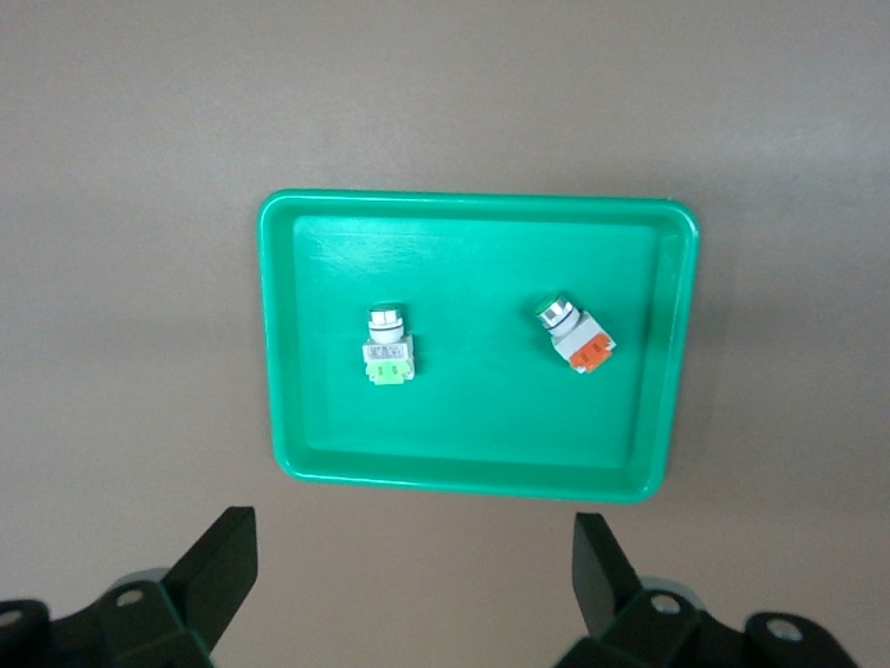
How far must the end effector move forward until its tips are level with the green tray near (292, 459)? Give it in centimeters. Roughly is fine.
~31 centimeters
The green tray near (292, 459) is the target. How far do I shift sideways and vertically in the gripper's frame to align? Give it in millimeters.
left: 130 millimeters; down: 73 millimeters
